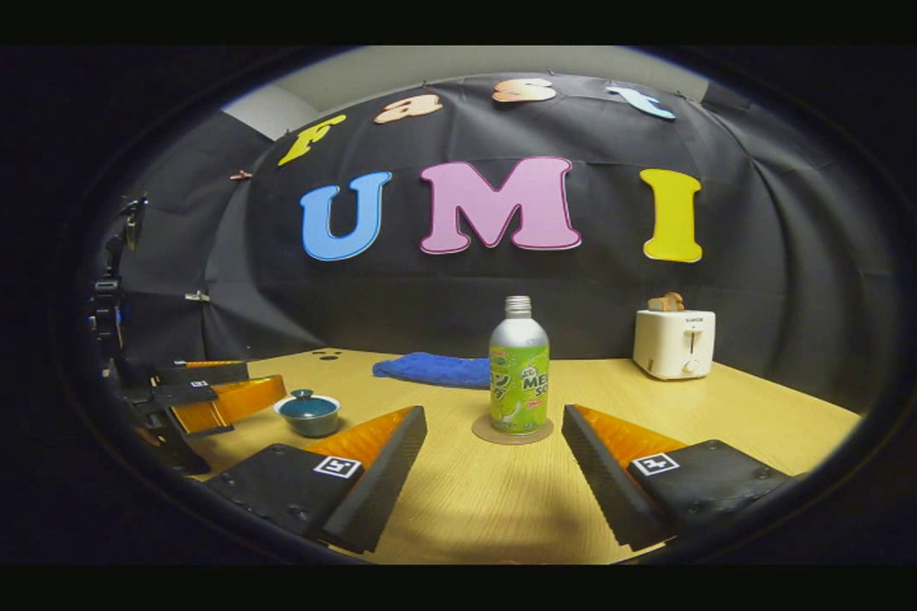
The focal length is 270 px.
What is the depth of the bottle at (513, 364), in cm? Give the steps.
Real size ≈ 6.2 cm
Opposite edges: (489, 364), (548, 364)
Size in the image = 548 - 489 = 59 px
Depth = focal length × real size / size in the image = 270 × 6.2 / 59 = 28.4 cm
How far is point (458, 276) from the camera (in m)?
0.616
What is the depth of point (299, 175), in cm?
59.6
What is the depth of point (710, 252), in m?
0.509
